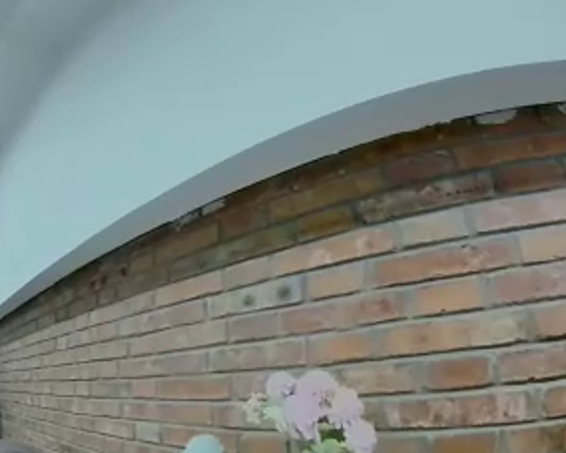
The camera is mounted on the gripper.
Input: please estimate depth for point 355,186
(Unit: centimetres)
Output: 56
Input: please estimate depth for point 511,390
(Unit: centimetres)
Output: 33
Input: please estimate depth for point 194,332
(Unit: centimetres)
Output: 63
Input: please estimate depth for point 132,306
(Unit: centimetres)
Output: 77
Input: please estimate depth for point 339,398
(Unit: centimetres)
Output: 34
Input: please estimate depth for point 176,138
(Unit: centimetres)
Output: 62
